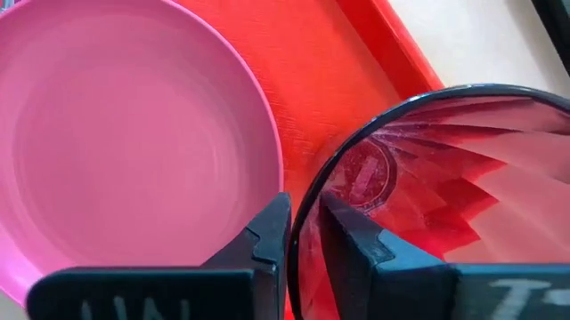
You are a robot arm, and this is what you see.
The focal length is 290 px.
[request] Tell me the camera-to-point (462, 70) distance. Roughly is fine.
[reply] 0.22 metres.
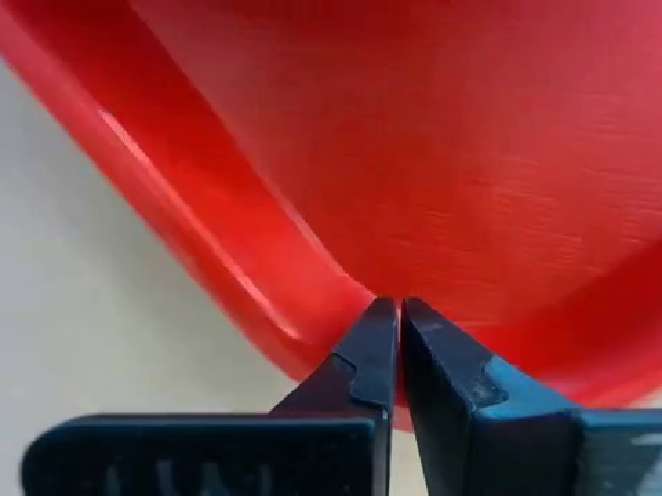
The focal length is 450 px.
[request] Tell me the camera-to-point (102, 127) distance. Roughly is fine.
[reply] 0.10 metres.
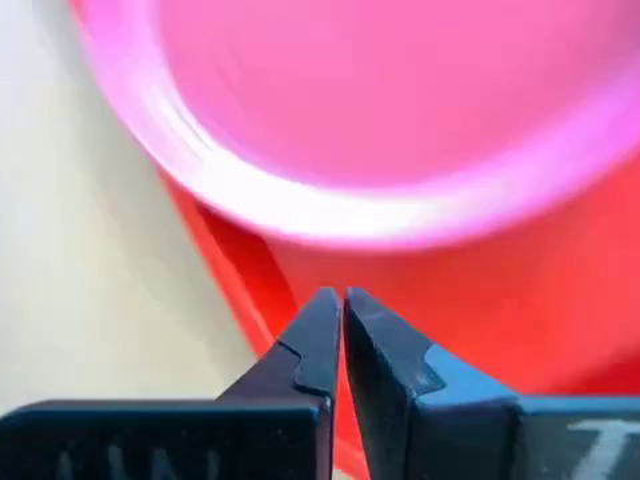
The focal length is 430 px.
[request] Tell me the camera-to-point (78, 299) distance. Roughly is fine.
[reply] 0.23 metres.
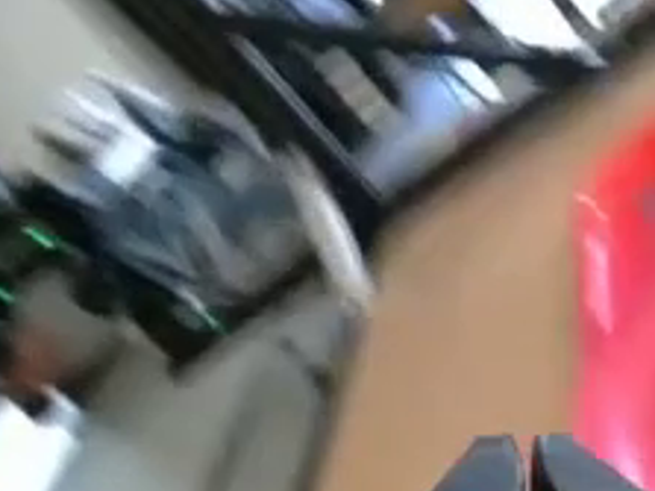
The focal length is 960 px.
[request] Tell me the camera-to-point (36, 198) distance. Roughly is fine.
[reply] 0.94 metres.
